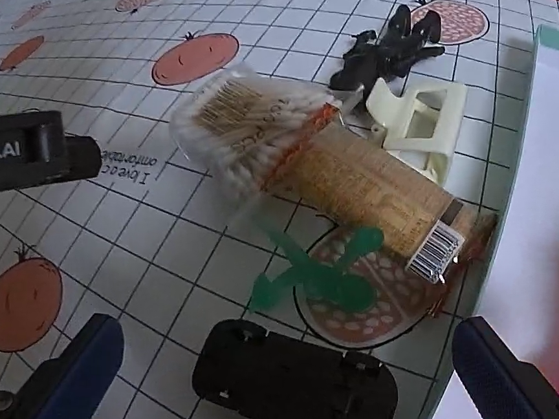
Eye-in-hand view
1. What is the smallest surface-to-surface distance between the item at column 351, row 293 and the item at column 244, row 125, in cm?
2.4
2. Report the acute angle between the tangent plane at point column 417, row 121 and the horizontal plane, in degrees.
11
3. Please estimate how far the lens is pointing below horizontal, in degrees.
56
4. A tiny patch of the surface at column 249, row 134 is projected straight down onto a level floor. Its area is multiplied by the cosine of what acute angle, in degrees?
12
